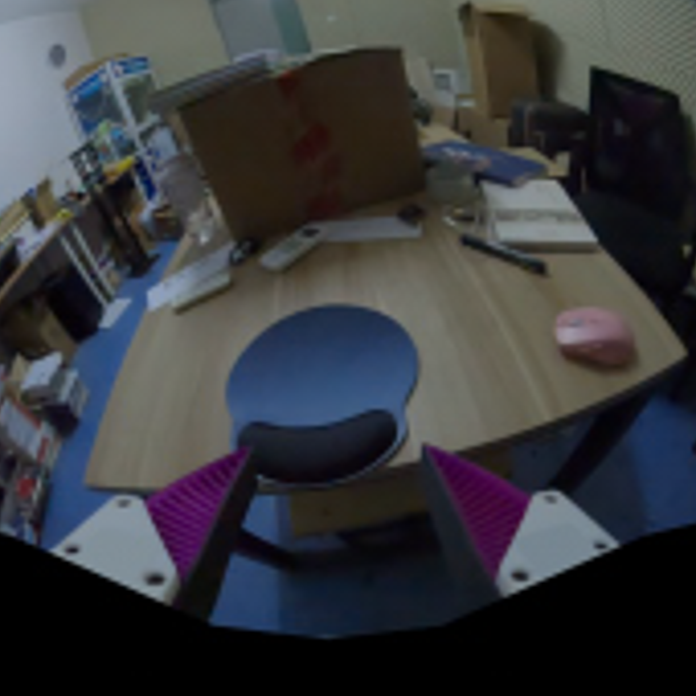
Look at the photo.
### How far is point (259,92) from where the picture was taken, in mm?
482 millimeters

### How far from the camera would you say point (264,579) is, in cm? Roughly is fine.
86 centimeters

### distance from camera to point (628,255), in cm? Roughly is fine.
80 centimeters

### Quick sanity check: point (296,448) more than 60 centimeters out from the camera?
No

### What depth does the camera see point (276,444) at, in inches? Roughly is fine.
13 inches

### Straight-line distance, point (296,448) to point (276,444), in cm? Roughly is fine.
2 centimeters

